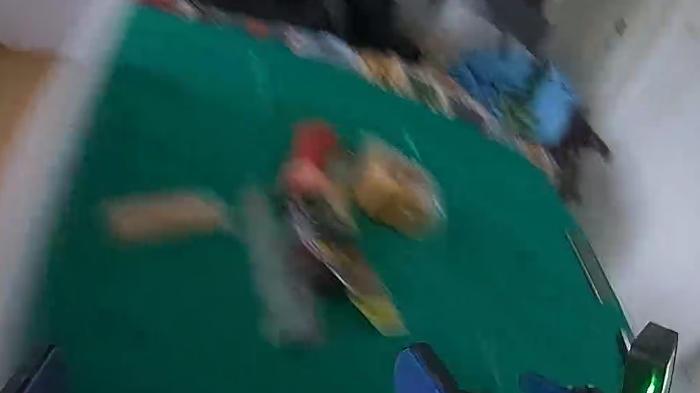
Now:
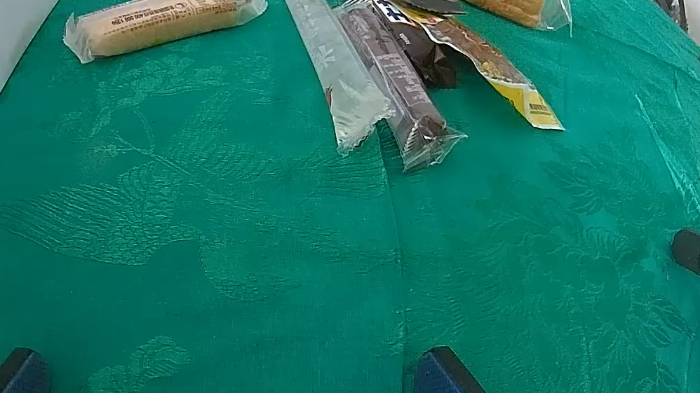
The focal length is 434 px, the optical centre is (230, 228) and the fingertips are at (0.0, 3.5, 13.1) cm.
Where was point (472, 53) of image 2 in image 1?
[349, 277]
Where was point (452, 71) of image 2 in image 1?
[335, 286]
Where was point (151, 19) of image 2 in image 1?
[147, 222]
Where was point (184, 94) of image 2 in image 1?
[168, 287]
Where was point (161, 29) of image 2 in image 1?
[154, 233]
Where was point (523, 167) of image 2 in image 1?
[368, 359]
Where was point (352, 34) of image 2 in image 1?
[278, 260]
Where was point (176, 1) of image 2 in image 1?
[164, 205]
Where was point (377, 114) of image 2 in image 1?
[281, 325]
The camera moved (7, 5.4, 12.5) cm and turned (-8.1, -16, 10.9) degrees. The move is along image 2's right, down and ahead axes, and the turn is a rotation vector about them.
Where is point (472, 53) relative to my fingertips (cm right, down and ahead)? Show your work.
In image 1: (349, 277)
Lens distortion: too large to triangulate
Depth ≈ 17.1 cm
Right of the camera ≈ 11.5 cm
Down from the camera ≈ -8.3 cm
Offset = (right, down, depth) - fingertips = (11.5, -8.3, 17.1) - (0.0, 3.5, 13.1) = (11.5, -11.8, 4.0) cm
Between the fingers? no
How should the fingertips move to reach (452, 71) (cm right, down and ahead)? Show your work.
In image 1: (335, 286)
Lens distortion: too large to triangulate
Depth ≈ 18.4 cm
Right of the camera ≈ 11.0 cm
Down from the camera ≈ -7.8 cm
Offset = (right, down, depth) - fingertips = (11.0, -7.8, 18.4) - (0.0, 3.5, 13.1) = (11.0, -11.3, 5.3) cm
Between the fingers? no
